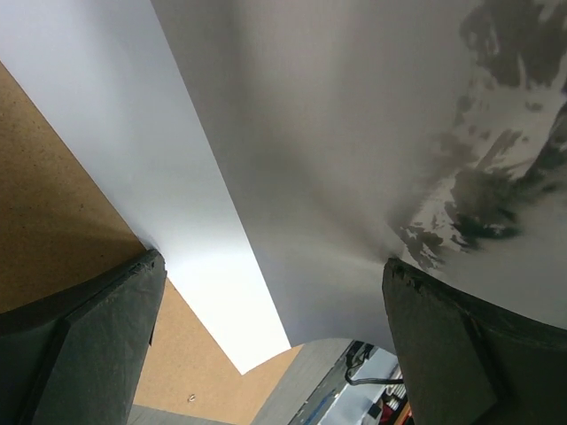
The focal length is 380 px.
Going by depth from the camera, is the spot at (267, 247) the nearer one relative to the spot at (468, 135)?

No

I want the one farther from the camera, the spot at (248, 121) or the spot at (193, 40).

The spot at (248, 121)

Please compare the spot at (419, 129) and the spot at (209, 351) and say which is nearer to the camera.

The spot at (419, 129)

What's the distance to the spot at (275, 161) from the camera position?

5.9 in

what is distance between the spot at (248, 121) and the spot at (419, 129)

2.6 in

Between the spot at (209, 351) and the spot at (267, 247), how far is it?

2.9 in

